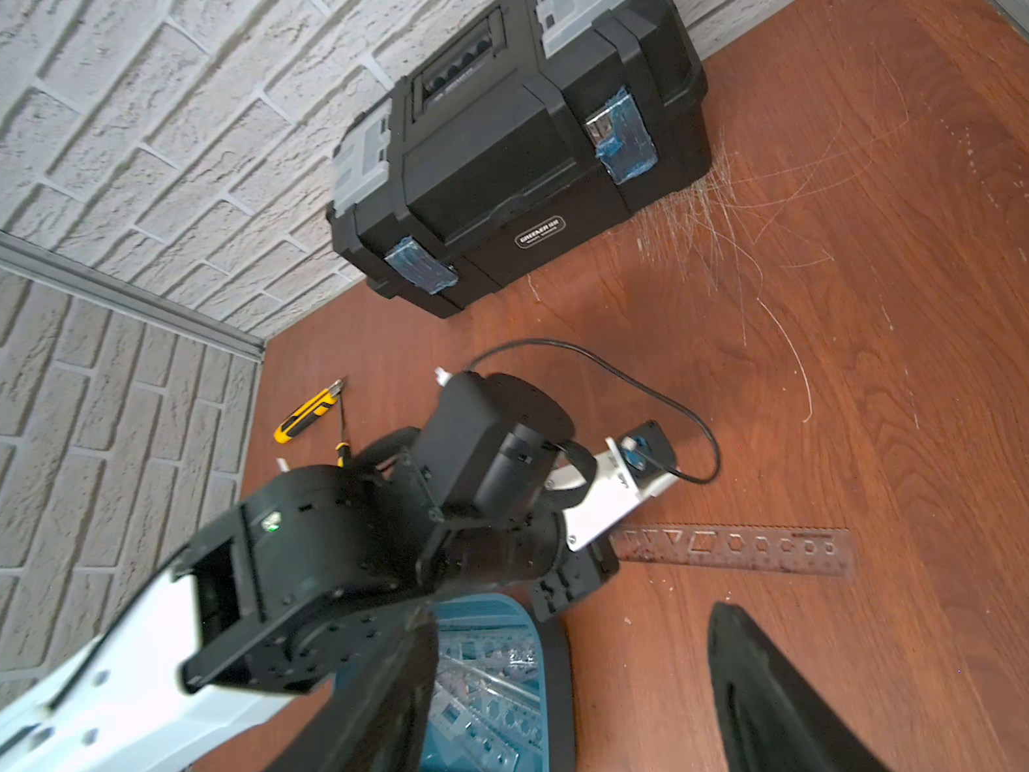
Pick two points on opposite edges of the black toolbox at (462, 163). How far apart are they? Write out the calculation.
Physical span ≈ 38.7 cm
Edge pixels: (332, 236), (689, 39)
Span in pixels = √((689 - 332)² + (236 - 39)²) = 408 px
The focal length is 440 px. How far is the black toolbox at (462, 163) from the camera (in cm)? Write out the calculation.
Distance = focal length · physical span / span in pixels = 440 · 38.7 / 408 = 41.7 cm
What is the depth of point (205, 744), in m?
0.164
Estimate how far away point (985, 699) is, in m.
0.264
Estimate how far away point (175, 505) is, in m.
0.713
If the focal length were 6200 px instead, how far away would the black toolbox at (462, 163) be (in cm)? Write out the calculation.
Distance = focal length · physical span / span in pixels = 6200 · 38.7 / 408 = 588.1 cm
